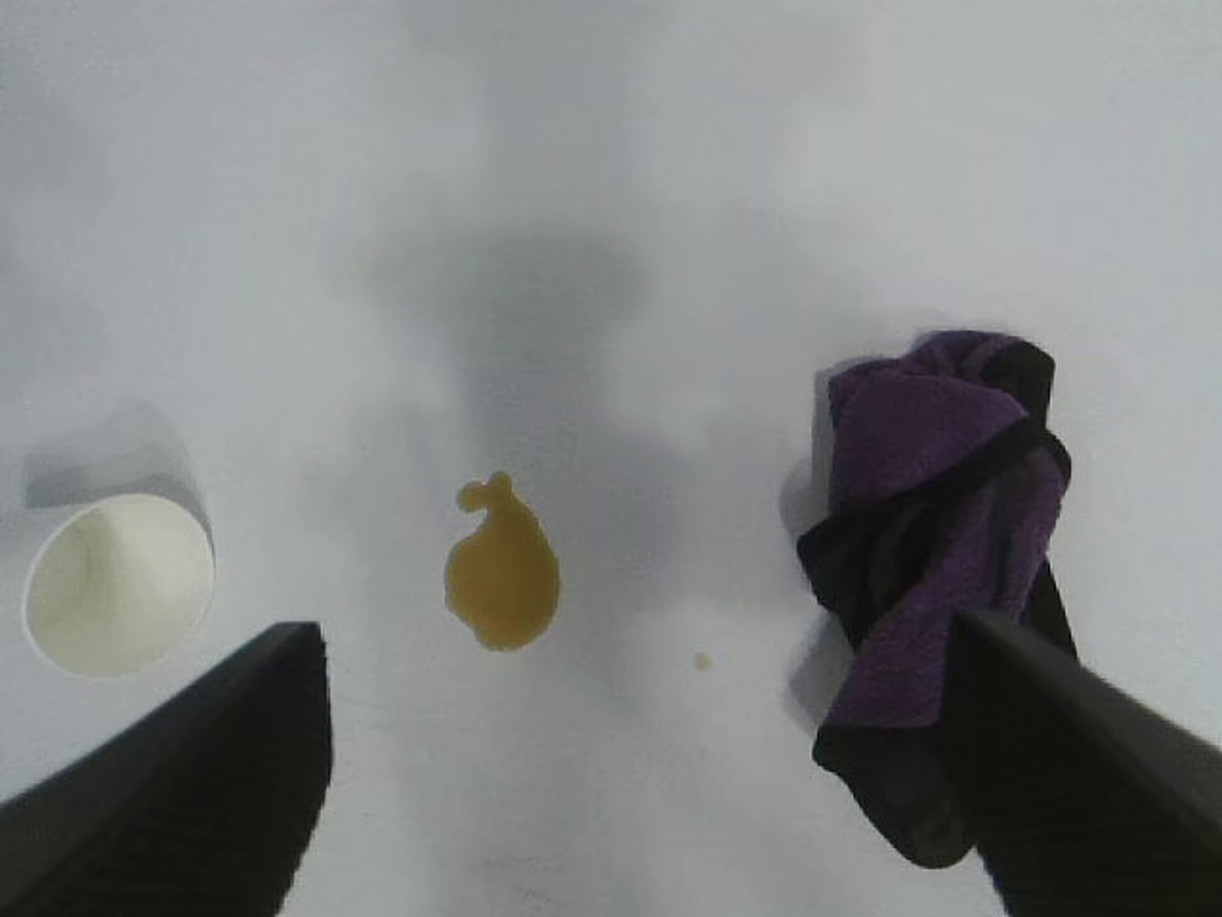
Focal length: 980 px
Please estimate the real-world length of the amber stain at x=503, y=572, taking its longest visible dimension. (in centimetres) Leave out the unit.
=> 5.8
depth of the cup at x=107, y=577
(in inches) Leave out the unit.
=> 15.1
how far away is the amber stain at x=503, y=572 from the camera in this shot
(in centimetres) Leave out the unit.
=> 32.7
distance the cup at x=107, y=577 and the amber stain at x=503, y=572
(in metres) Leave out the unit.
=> 0.169
